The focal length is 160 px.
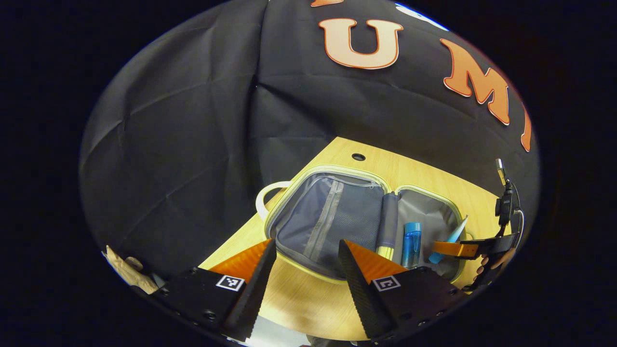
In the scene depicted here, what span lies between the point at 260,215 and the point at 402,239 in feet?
1.126

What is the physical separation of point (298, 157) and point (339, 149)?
0.843 ft

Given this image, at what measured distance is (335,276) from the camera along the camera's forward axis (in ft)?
0.690

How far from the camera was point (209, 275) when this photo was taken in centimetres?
6.0

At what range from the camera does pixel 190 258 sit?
56.4 centimetres

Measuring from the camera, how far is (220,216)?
2.333ft

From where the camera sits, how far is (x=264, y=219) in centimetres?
29.0

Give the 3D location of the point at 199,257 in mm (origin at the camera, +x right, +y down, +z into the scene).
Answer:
(-636, 537, 618)

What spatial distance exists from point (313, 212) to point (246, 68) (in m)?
0.764

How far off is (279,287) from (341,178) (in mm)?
342

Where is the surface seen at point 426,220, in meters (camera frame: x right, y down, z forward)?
(0.345, 0.143, 0.333)

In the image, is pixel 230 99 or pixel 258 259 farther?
pixel 230 99

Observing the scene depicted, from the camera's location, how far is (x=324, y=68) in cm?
46.8

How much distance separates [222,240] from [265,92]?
3.164 feet

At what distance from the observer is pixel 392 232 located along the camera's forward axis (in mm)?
251

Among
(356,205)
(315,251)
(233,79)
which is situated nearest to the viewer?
(315,251)

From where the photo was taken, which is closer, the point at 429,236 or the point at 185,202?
the point at 429,236

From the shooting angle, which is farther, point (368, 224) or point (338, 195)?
point (338, 195)

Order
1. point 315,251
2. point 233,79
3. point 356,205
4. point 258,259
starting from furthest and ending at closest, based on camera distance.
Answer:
1. point 233,79
2. point 356,205
3. point 315,251
4. point 258,259

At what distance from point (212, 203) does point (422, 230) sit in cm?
85.6

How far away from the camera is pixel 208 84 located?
0.423m

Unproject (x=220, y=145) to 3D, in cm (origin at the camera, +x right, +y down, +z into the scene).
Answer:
(-39.6, -16.1, 60.6)

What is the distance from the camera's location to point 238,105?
597mm
